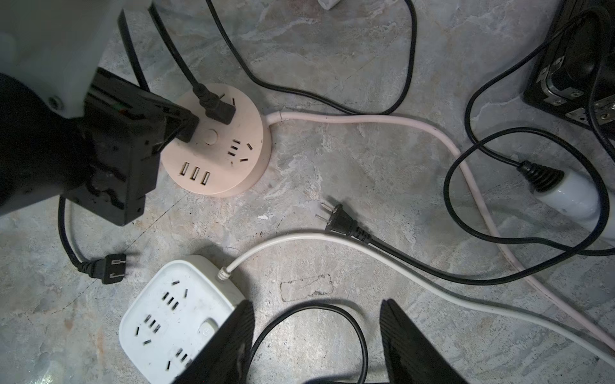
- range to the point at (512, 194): 22 centimetres.
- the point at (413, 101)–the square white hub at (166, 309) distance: 32 centimetres.
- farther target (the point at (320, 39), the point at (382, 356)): The point at (320, 39).
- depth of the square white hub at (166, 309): 20 centimetres.
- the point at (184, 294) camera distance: 20 centimetres.
